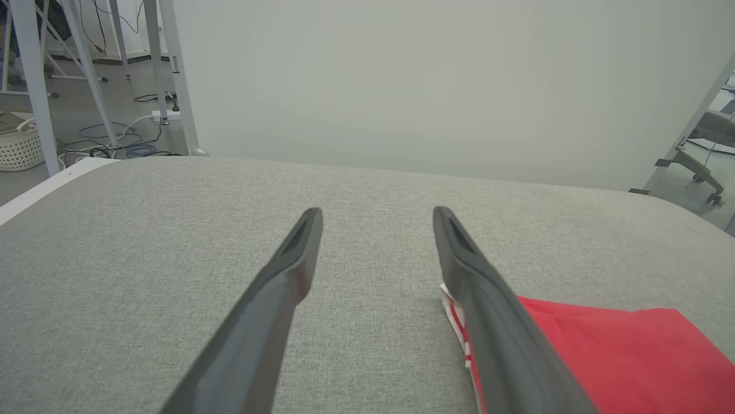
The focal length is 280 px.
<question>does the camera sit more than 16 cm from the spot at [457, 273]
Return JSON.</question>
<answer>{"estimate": false}</answer>
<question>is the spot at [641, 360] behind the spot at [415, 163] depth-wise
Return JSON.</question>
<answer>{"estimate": false}</answer>
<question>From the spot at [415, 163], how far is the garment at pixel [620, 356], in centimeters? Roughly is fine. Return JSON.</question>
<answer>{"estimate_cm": 56}</answer>
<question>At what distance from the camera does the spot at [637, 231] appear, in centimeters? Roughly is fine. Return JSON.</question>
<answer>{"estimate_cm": 39}</answer>
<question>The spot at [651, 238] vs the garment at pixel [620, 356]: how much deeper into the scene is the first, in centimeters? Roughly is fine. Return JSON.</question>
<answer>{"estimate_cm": 19}</answer>
